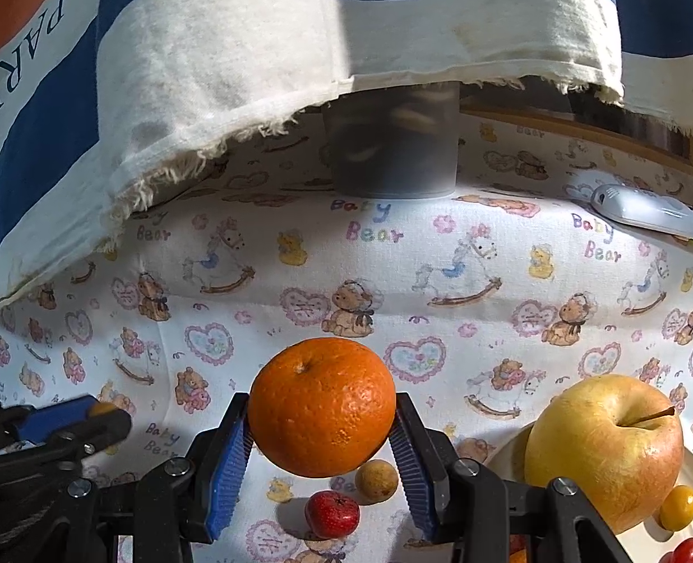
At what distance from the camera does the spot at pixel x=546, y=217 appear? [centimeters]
Estimated at 15.8 cm.
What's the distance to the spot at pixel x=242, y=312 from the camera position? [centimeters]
The spot at pixel x=242, y=312 sits about 19.7 cm away.
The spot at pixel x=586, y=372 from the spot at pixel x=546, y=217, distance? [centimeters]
Around 11.1 cm.
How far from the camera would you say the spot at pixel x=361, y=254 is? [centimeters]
It's 17.2 cm away.
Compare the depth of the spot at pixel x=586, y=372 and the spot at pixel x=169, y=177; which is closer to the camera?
The spot at pixel x=169, y=177 is closest.
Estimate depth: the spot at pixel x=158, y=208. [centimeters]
I'd estimate 19.6 cm.
